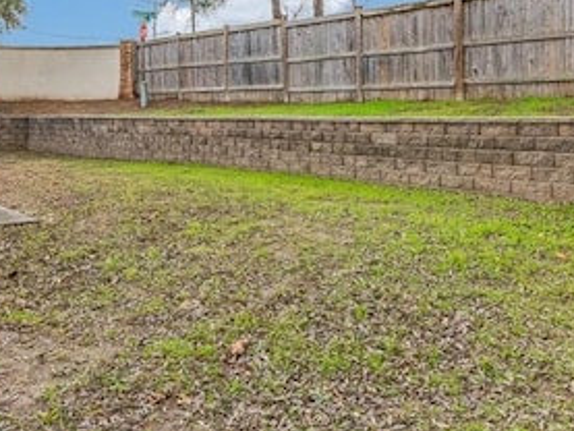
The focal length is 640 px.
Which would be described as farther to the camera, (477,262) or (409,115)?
(409,115)

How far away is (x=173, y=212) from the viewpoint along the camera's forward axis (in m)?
6.07

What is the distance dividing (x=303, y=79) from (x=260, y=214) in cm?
690

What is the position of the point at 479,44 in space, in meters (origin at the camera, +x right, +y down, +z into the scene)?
(2.83, -2.51, 9.01)

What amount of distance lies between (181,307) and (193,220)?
7.01ft

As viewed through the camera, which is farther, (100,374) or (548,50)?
(548,50)

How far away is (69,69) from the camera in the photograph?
18.6 meters

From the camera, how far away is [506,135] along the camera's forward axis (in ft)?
20.9

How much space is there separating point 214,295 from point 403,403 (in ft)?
4.86

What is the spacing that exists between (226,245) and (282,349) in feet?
5.99

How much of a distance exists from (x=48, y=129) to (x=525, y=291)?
1302 centimetres

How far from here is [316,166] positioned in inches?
340

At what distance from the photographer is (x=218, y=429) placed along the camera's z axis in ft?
7.99

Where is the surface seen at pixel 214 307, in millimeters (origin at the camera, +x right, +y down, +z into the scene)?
(-375, 476, 3541)

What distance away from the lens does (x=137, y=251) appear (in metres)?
4.70

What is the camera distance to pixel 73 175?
31.2 ft

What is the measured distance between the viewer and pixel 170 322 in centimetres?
339

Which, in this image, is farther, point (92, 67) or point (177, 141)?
point (92, 67)

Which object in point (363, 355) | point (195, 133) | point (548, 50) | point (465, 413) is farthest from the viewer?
point (195, 133)

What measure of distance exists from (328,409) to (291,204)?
3.87 meters

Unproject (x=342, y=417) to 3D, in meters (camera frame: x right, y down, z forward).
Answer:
(0.22, 0.74, 2.48)

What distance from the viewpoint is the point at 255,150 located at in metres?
9.63

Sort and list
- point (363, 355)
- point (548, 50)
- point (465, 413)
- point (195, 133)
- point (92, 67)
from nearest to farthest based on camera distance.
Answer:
point (465, 413), point (363, 355), point (548, 50), point (195, 133), point (92, 67)
